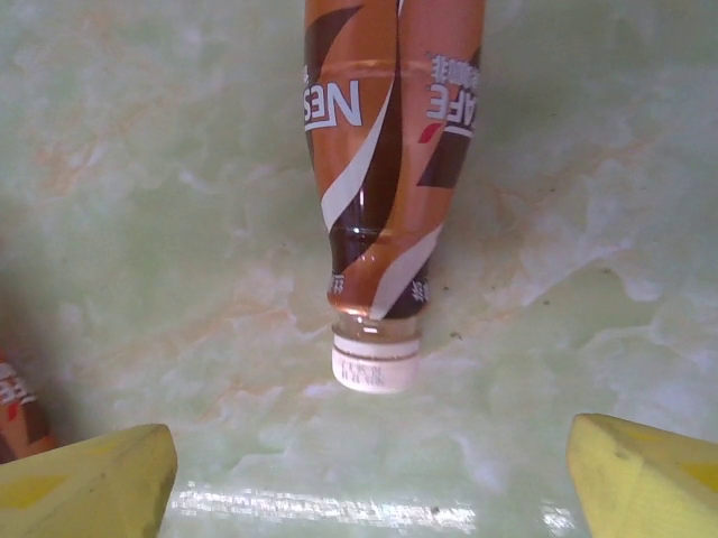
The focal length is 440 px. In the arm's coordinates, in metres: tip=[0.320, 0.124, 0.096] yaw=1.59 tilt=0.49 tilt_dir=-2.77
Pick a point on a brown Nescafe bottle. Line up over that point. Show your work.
Brown Nescafe bottle: at (393, 64)
Spot straight below the gripper: (400, 379)
Error right in the picture ≈ 0.004 m
Error up in the picture ≈ 0.094 m
Picture right, in the arm's axes = (cos(yaw), sin(yaw)) = (cos(1.59), sin(1.59)) = (-0.019, 1.000)
Picture up, in the arm's axes = (-sin(yaw), cos(yaw)) = (-1.000, -0.019)
Move = error right × picture right + error up × picture up = 0.004 × (-0.019, 1.000) + 0.094 × (-1.000, -0.019) = (-0.094, 0.002) m
Goal = tip + move = (0.320, 0.124) + (-0.094, 0.002) = (0.226, 0.126) m
Distance to move = √((-0.094)² + 0.002²) = 0.094 m
Lined up to begin with (within 0.02 m)? 0.094 ≥ 0.02, so no
